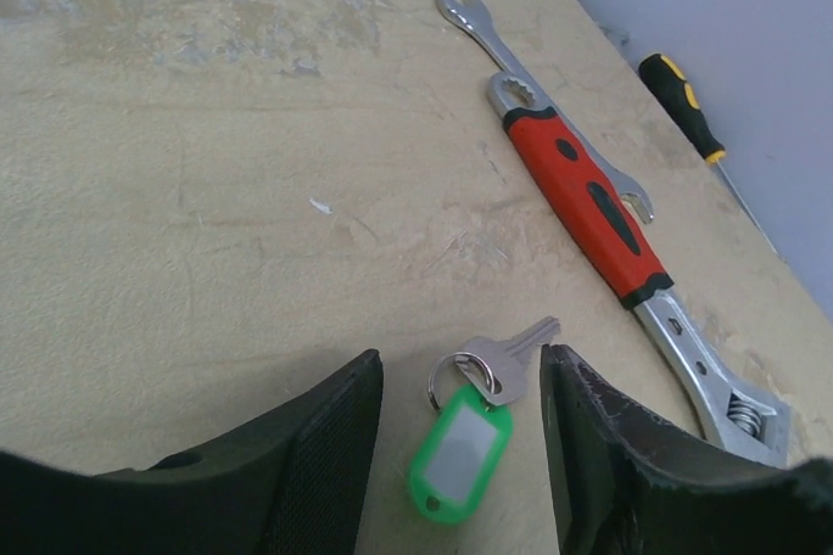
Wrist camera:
Hey, how wide's the green plastic tag? 2.2 cm wide.
